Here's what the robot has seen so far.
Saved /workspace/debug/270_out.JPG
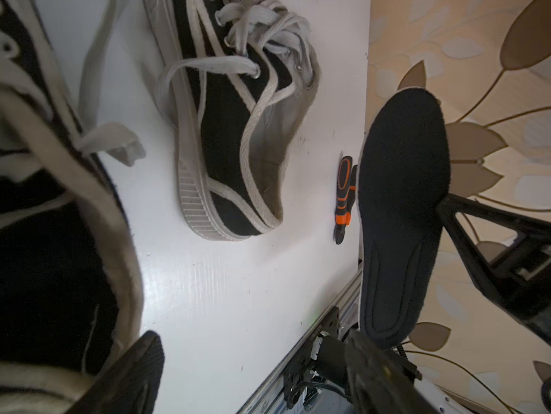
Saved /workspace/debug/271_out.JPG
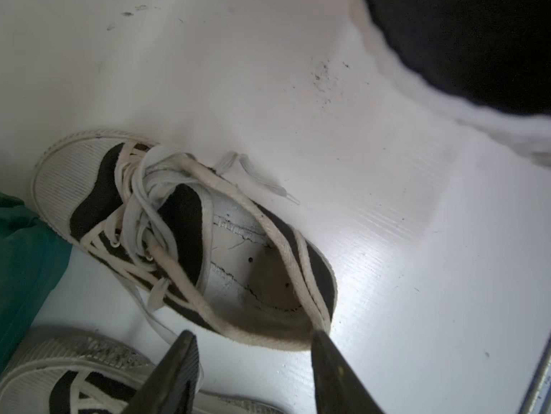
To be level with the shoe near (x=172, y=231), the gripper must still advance 63 mm.
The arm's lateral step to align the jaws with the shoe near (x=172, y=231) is 51 mm left.
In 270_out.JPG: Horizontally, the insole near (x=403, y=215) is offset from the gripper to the right.
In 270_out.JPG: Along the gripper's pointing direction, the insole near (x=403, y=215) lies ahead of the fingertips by 134 mm.
